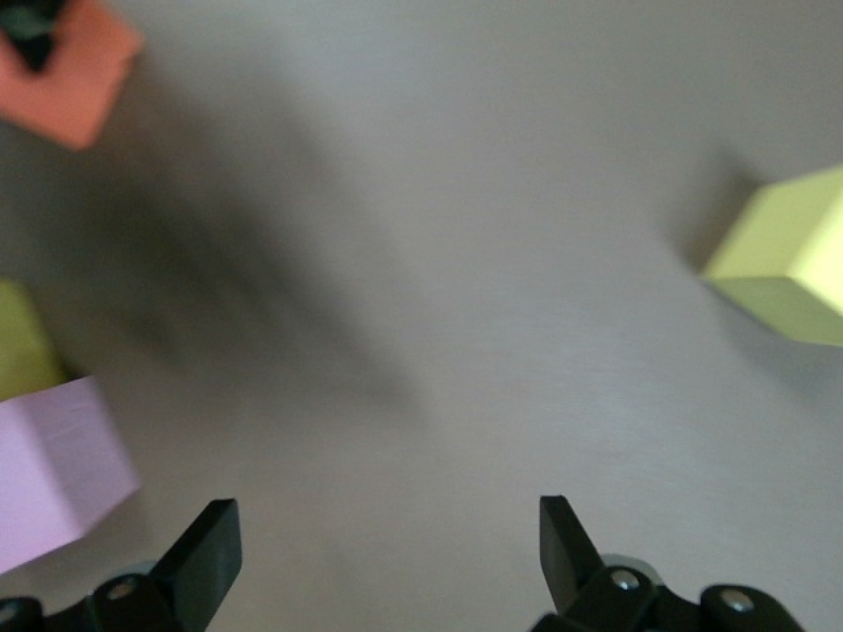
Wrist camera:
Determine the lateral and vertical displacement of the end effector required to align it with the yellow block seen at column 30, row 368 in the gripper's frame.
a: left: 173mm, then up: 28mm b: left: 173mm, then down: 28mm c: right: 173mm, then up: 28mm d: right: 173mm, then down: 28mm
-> a
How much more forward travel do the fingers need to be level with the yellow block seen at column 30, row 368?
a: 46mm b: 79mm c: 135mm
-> b
